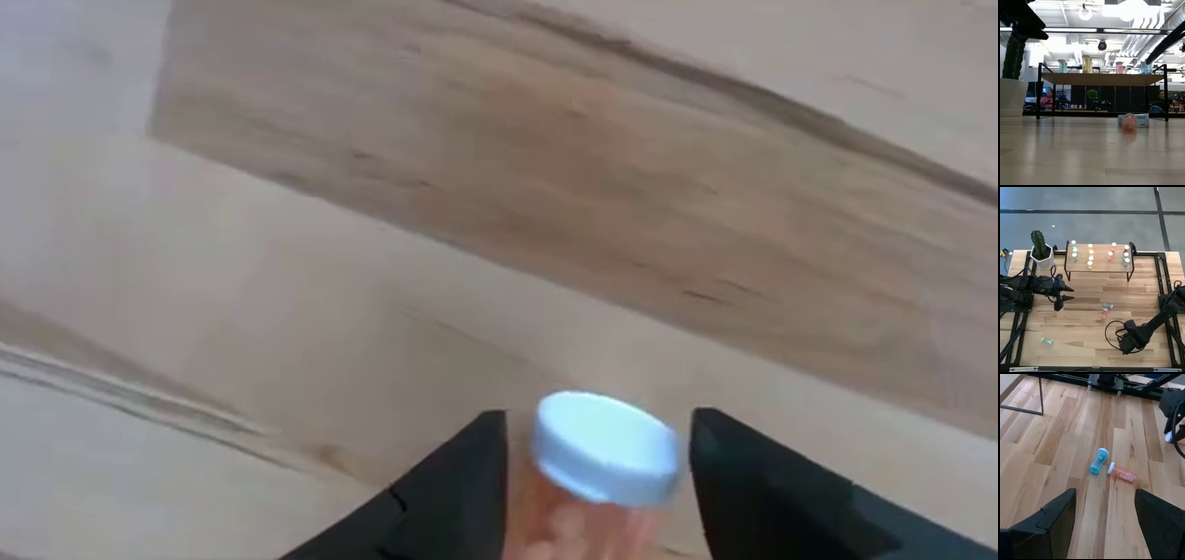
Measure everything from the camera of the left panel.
Shift needed to aim at the pink bottle @ (569, 537), excluding any forward motion? I need it in cm. 0.7 to the left, then 2.0 down
